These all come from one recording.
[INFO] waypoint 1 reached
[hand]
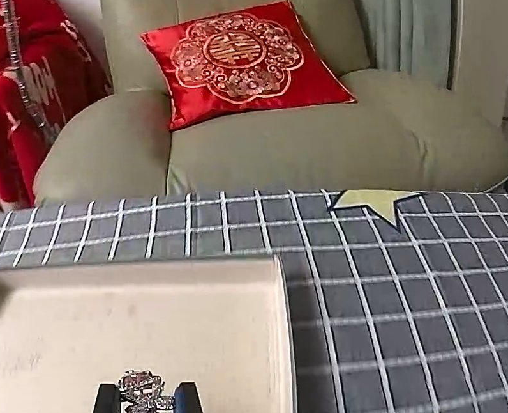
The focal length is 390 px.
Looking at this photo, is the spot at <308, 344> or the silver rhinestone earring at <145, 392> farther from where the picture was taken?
the spot at <308, 344>

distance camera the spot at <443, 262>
37.0 cm

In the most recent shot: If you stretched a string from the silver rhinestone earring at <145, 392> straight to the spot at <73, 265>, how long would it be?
24.9 cm

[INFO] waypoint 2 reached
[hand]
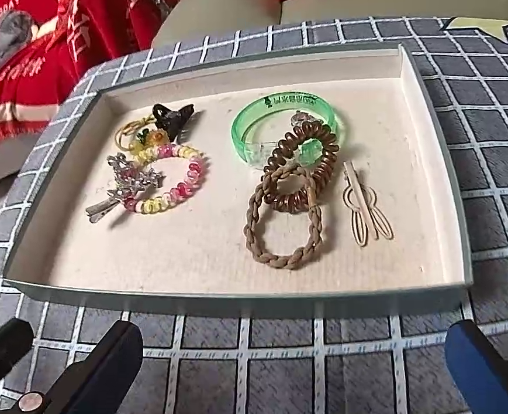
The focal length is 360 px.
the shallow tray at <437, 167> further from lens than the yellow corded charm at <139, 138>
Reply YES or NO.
NO

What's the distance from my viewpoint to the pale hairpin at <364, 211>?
20.4 cm

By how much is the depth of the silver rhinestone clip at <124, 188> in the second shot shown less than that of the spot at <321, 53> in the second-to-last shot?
82.9 cm

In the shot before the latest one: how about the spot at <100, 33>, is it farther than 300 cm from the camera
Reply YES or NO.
NO

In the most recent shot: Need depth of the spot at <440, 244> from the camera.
18.0 cm

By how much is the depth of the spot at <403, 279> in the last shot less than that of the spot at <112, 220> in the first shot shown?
25.2 cm

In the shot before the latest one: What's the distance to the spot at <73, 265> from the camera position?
32.6 cm

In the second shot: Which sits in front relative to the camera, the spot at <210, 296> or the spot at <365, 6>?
the spot at <210, 296>

